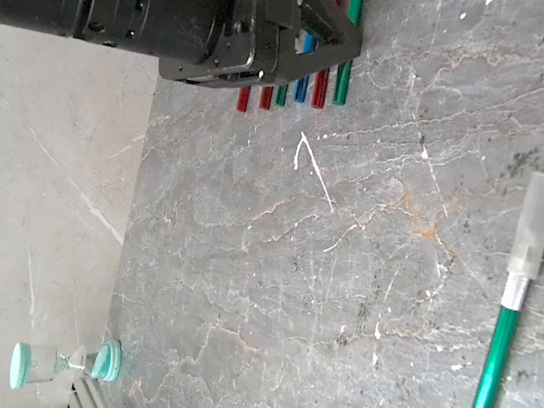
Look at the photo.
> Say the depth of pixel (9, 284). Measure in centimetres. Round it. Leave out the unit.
68
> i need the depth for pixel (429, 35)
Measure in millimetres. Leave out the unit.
243
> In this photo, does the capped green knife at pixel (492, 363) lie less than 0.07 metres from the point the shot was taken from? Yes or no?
No.
